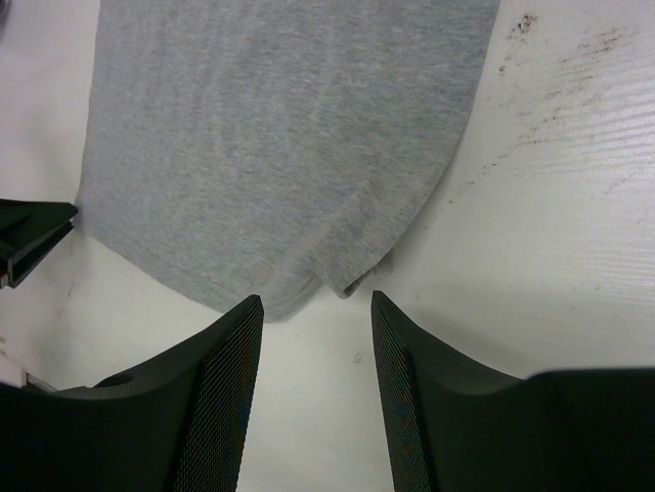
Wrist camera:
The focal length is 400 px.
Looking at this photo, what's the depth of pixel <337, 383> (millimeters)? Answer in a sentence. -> Pixel <337, 383> appears at a camera distance of 225 millimetres.
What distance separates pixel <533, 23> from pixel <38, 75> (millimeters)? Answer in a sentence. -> Pixel <38, 75> lies at a distance from pixel <533, 23> of about 531 millimetres.
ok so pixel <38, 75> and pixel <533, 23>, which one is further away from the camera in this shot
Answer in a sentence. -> Between pixel <38, 75> and pixel <533, 23>, the object deeper in the scene is pixel <38, 75>.
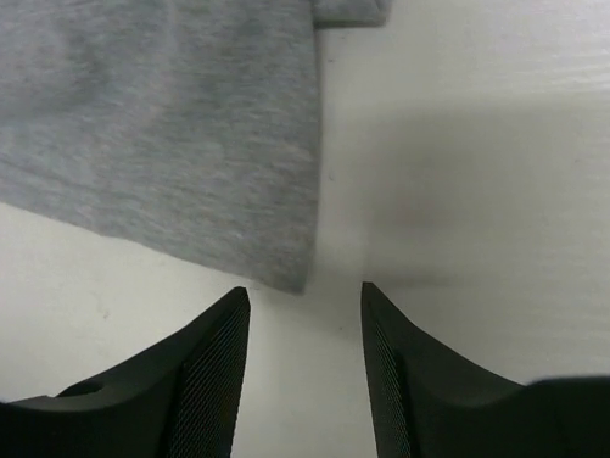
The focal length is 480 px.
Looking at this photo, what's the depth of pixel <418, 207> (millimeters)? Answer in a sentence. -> Pixel <418, 207> appears at a camera distance of 136 millimetres.
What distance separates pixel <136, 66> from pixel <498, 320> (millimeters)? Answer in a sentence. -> Pixel <498, 320> lies at a distance from pixel <136, 66> of about 141 millimetres.
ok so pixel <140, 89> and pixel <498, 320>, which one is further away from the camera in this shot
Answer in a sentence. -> Between pixel <140, 89> and pixel <498, 320>, the object deeper in the scene is pixel <140, 89>.
